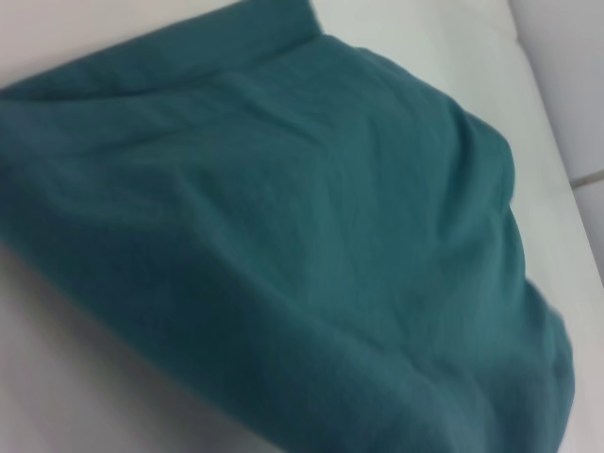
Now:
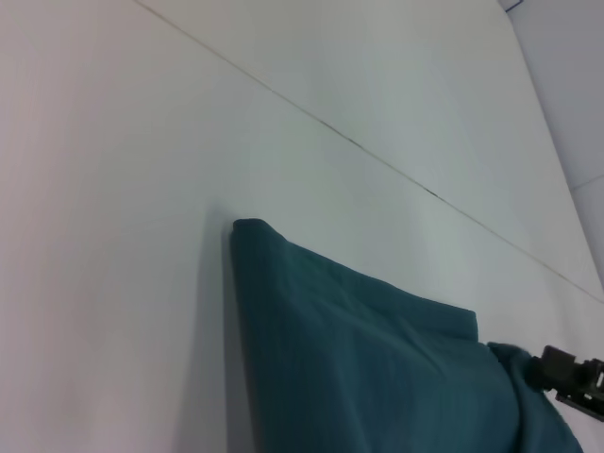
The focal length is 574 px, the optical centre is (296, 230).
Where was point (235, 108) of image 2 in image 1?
out of view
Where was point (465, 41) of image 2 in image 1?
out of view
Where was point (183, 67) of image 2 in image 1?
out of view
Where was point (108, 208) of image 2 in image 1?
out of view
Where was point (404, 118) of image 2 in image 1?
out of view
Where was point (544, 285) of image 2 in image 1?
[441, 15]
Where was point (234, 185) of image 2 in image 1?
out of view
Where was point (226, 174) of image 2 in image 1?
out of view
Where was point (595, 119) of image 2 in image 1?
out of view
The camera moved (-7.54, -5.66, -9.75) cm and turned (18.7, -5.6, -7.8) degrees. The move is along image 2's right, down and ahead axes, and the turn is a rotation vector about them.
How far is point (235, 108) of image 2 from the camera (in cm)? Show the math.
Match in image 1: out of view, so can't triangulate
Depth by eye ≈ 34.0 cm
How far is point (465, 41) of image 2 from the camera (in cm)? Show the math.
Match in image 1: out of view, so can't triangulate
Depth by eye ≈ 78.3 cm
